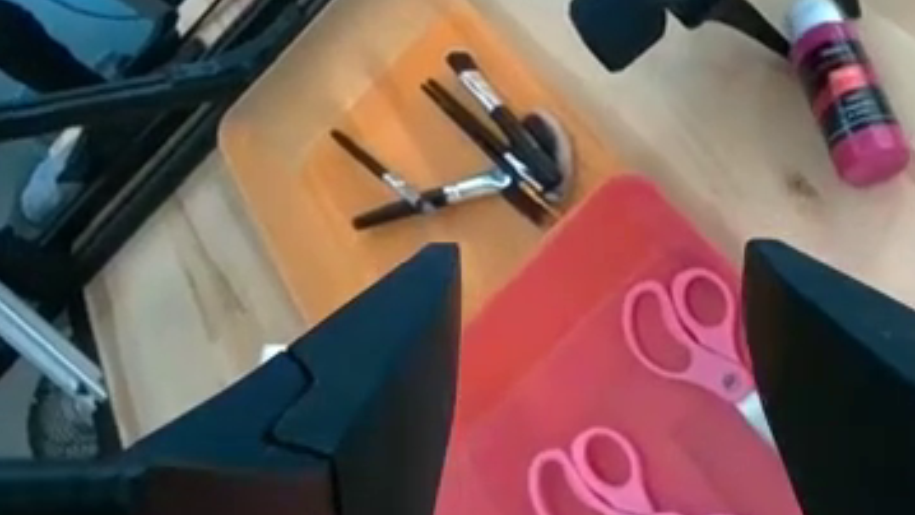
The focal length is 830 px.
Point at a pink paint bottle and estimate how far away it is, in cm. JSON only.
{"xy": [862, 133], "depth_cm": 37.2}
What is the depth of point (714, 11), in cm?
39.2
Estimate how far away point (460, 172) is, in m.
0.521
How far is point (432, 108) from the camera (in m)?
0.556
